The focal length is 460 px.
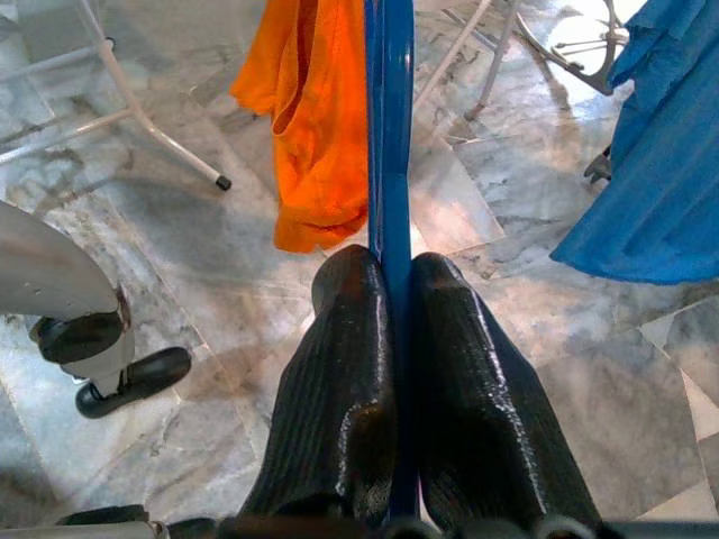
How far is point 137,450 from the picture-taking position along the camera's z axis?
2.410 ft

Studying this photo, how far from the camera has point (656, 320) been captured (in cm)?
102.0

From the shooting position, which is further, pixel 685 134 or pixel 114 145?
pixel 114 145

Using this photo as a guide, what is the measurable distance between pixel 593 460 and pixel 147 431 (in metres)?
0.802

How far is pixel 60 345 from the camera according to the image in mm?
453

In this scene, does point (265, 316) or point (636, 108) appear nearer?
point (636, 108)

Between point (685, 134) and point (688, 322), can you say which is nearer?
point (685, 134)

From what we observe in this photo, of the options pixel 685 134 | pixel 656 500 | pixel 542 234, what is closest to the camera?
pixel 685 134

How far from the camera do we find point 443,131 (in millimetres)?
1216

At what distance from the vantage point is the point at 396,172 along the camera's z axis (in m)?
0.083

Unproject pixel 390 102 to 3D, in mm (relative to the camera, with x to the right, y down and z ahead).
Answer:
(6, -29, 82)

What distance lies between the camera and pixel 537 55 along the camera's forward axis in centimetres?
145.8

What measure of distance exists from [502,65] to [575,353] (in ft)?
3.007

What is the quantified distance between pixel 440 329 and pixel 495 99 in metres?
1.394

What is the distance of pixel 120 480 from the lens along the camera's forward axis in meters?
0.711

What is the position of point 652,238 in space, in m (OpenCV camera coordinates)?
(0.547, -0.045, 0.848)

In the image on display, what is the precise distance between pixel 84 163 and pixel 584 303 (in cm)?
115.3

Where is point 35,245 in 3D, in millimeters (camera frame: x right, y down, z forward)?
(-265, -14, 372)

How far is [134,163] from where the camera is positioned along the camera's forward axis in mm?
1024

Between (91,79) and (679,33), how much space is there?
3.999 feet

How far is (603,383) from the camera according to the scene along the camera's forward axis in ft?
3.046

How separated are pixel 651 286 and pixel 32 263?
3.870 ft

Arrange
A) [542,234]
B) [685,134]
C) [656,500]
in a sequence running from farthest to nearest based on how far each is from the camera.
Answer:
[542,234]
[656,500]
[685,134]
